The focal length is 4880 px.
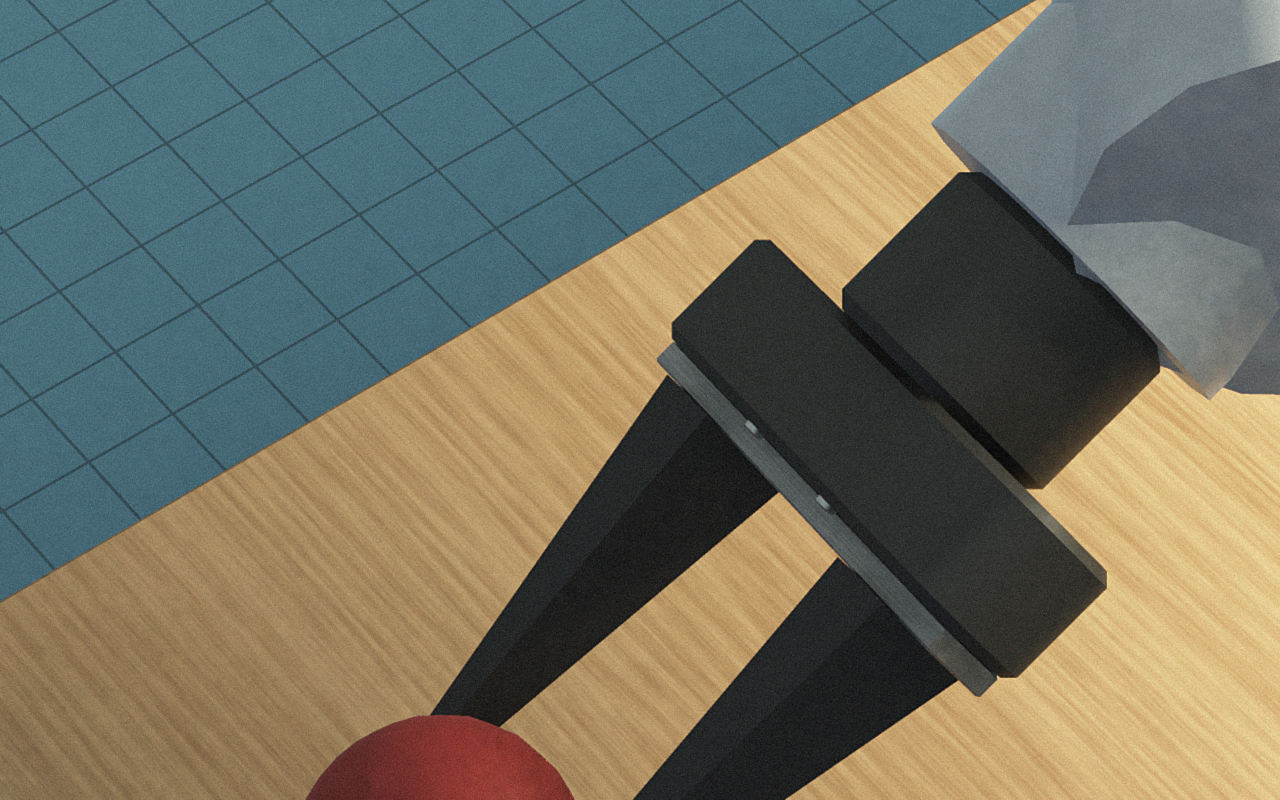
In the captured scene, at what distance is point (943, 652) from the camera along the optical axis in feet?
3.166

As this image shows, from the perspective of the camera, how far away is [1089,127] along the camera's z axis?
97.3cm

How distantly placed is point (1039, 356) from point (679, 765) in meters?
0.111

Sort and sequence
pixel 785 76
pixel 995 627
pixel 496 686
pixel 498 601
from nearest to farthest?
pixel 995 627 < pixel 496 686 < pixel 498 601 < pixel 785 76

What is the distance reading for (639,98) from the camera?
214.8 centimetres

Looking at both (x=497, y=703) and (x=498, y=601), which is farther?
(x=498, y=601)

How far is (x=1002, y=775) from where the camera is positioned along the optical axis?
1183 millimetres

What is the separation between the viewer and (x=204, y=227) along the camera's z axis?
209.6 cm

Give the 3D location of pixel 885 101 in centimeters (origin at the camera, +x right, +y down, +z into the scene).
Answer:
(6.7, -8.1, 132.3)

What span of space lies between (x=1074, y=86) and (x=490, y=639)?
0.178 m

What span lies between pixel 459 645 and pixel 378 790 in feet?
0.679

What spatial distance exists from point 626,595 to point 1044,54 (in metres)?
0.151

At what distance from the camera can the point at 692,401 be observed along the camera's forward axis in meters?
1.042

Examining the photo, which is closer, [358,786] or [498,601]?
[358,786]

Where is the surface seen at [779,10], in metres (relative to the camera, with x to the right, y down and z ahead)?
(0.062, -0.174, 2.183)

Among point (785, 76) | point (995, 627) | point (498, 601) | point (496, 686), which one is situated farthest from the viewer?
point (785, 76)

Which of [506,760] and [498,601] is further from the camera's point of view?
[498,601]

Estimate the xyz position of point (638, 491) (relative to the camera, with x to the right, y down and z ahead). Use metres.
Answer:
(0.000, 0.020, 1.039)

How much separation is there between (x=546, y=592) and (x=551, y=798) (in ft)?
0.182

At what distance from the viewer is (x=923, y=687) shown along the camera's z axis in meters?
0.986

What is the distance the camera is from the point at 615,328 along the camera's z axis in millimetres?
1271

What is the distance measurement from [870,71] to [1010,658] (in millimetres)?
1208

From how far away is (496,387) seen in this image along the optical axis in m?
1.258
